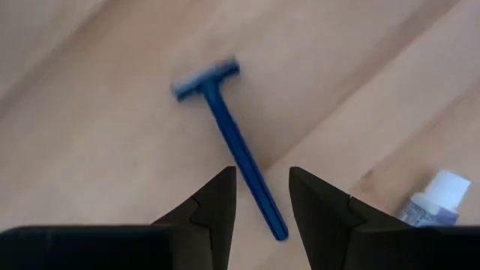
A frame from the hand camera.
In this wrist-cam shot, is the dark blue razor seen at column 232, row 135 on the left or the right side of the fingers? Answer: left
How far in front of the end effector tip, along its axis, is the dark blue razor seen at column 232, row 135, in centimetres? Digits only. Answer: 3
